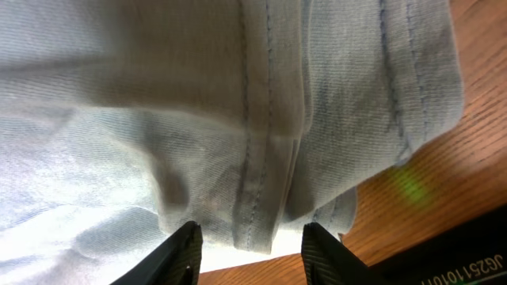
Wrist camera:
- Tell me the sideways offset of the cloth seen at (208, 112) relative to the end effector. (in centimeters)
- Left by 1.3 centimeters.
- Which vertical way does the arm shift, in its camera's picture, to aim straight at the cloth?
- Up.
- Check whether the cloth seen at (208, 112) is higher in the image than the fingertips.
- Yes.
